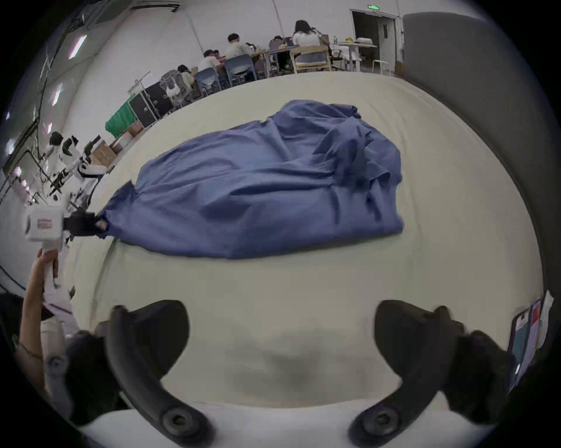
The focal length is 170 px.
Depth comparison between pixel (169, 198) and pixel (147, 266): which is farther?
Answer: pixel (169, 198)
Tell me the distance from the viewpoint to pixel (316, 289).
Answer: 15.1 centimeters
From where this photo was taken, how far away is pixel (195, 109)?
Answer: 72.4 centimeters
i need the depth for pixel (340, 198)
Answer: 18.8 centimeters
